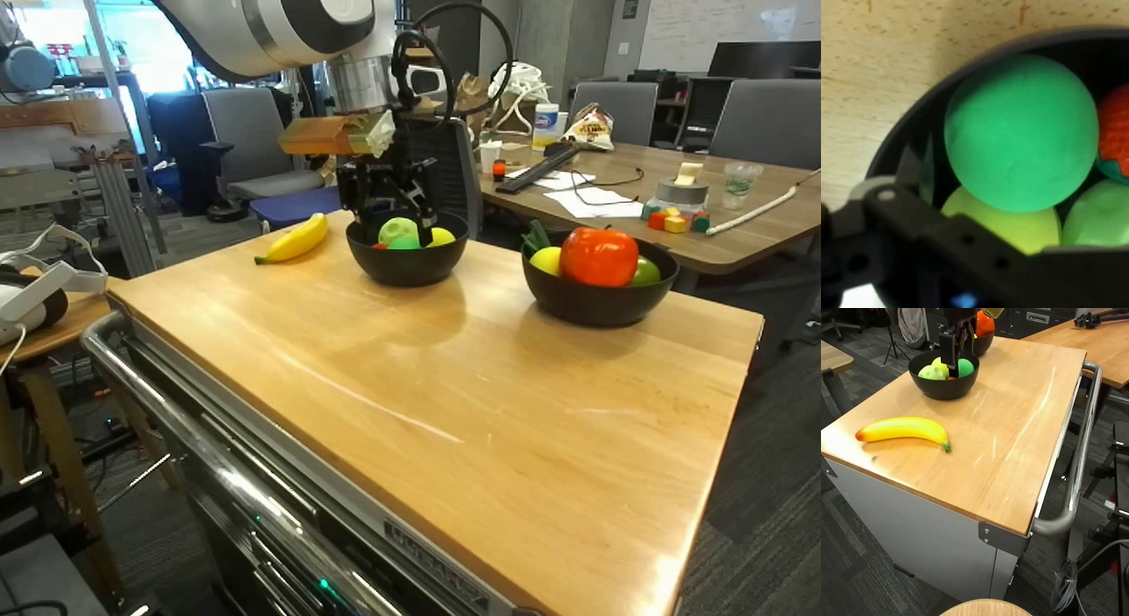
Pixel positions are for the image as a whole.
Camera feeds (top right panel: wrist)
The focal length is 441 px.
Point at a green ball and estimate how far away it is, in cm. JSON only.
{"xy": [1020, 133], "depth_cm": 15.9}
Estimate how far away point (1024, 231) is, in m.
0.186
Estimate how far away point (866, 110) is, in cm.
22.2
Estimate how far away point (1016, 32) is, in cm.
19.5
